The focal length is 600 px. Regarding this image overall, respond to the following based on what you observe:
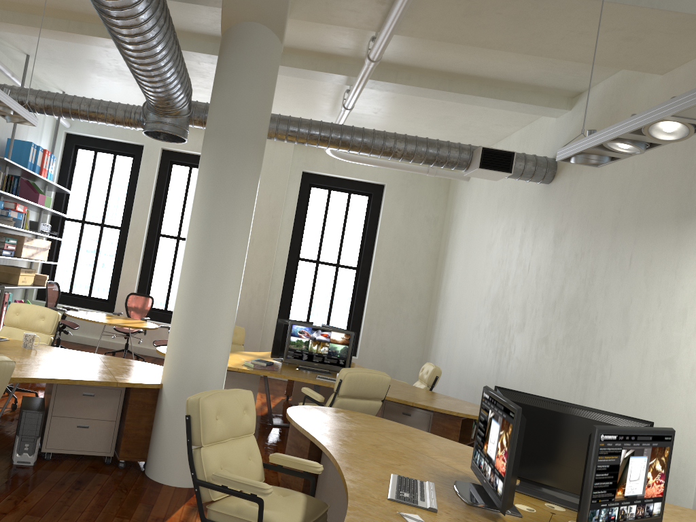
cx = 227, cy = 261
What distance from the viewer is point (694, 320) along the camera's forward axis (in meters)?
4.53

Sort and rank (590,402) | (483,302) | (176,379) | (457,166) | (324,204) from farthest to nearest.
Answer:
(324,204) > (483,302) > (457,166) > (590,402) > (176,379)

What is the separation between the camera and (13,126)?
889 centimetres

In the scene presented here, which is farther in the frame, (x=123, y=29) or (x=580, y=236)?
(x=580, y=236)

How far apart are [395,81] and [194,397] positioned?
526cm

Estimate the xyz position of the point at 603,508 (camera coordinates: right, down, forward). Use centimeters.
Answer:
(171, 112, 273)

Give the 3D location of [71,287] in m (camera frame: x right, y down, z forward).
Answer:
(-3.05, 0.53, 11.80)

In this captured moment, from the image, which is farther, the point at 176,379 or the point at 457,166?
the point at 457,166

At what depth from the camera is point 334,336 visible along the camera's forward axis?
24.1 feet

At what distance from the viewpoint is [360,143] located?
23.8 feet

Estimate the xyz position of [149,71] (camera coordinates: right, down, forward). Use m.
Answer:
(-0.68, -1.66, 5.27)

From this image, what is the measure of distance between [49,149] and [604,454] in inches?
421

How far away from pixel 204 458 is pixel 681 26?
475 centimetres

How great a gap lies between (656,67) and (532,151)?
2626 mm

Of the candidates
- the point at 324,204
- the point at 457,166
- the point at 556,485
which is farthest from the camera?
the point at 324,204

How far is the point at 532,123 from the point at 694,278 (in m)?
4.00

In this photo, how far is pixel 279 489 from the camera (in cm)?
347

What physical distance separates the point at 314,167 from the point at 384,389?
6.17m

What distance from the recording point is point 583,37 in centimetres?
500

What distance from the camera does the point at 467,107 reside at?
7955mm

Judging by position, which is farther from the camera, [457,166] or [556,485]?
[457,166]

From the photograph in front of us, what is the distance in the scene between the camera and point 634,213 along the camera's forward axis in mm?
5492

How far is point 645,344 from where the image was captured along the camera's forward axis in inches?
198
